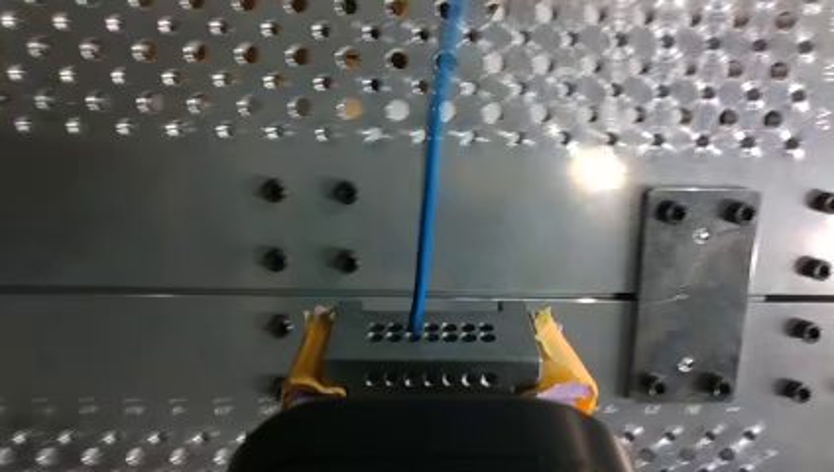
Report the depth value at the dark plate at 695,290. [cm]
26.4 centimetres.
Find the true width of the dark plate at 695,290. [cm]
5.0 centimetres.
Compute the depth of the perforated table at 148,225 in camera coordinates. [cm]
25.1 centimetres.
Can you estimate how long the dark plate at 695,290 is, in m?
0.098 metres.
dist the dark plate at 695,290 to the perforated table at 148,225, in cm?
23.9 centimetres.
